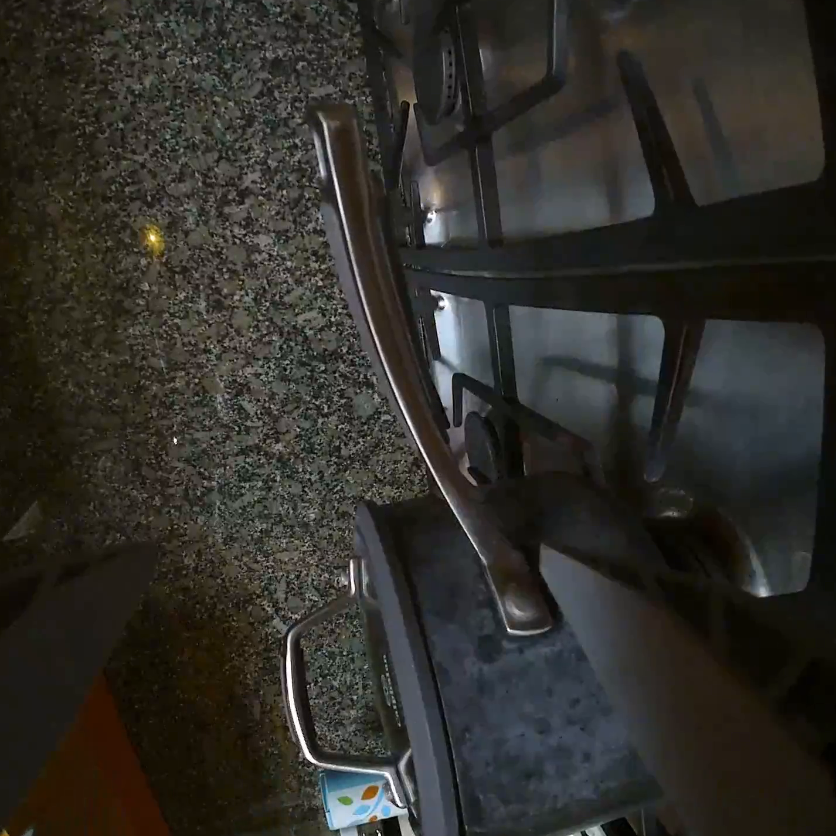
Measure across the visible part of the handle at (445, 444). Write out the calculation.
True size ~ 16.4 cm
Edge pixels: (312, 106), (520, 635)
Apparent size = sqrt((520 - 312)**2 + (635 - 106)**2) = 568 px
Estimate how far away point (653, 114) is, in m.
0.167
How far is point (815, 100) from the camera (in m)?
0.107
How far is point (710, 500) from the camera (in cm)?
17.8
